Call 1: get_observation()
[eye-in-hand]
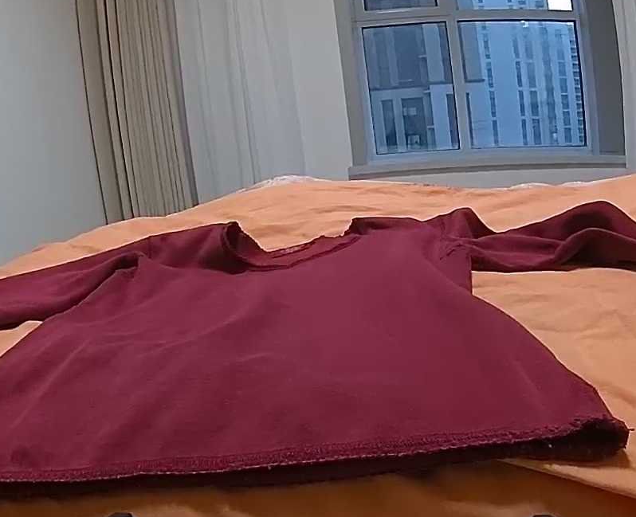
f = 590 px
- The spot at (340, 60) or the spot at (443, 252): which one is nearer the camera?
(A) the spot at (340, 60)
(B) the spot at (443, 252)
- (B)
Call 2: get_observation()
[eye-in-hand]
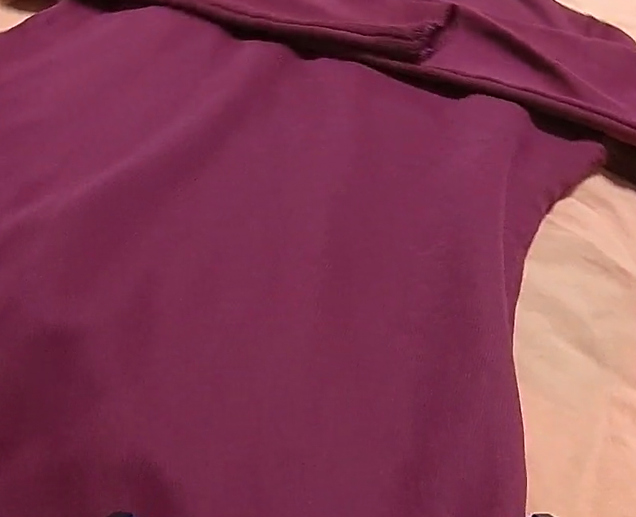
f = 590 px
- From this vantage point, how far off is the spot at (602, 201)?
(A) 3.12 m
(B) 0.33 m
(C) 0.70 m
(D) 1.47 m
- (B)
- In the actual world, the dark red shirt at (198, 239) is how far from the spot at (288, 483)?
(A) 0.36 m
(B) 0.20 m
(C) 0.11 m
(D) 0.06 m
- (C)
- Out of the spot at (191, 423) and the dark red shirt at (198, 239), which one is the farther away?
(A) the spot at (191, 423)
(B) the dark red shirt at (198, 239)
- (B)
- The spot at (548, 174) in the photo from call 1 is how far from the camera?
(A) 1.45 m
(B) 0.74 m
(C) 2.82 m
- (C)
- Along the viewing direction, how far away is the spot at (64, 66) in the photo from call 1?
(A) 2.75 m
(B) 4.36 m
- (A)
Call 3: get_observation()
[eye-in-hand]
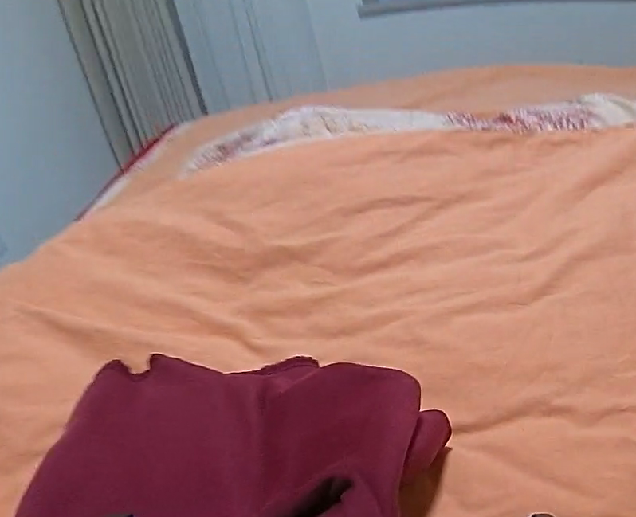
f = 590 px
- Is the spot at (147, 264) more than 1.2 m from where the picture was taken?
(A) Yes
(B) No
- (B)
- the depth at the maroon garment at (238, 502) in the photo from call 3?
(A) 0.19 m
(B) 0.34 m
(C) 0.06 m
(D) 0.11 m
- (B)
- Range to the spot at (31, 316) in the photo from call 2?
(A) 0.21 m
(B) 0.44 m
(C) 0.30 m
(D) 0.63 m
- (A)
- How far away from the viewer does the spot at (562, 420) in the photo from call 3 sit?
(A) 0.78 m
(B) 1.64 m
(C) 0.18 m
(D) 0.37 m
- (D)
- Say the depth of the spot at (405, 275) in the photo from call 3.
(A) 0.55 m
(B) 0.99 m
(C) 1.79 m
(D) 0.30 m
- (A)
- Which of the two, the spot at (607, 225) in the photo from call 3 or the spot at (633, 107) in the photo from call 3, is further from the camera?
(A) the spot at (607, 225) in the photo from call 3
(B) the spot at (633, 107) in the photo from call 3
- (B)
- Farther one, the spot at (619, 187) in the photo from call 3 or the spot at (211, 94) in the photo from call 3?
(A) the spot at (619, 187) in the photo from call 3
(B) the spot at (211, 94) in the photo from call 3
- (B)
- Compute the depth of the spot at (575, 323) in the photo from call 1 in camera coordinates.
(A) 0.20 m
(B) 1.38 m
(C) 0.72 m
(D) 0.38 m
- (D)
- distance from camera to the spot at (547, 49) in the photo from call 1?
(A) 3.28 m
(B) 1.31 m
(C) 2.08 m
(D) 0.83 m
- (A)
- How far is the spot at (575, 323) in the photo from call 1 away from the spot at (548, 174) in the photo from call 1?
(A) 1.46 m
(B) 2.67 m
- (B)
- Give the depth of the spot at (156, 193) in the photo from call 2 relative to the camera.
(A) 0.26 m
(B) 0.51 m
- (A)
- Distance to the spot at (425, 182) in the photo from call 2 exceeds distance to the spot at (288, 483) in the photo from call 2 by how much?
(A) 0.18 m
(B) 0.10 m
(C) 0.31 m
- (B)
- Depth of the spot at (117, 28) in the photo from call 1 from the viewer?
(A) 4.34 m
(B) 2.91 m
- (B)
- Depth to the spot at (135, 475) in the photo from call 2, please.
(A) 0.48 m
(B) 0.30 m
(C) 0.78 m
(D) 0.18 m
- (D)
